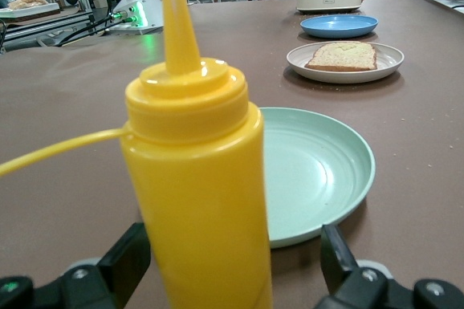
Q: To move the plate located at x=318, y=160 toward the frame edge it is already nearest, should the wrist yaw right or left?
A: Left.
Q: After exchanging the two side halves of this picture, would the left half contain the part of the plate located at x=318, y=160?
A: Yes.
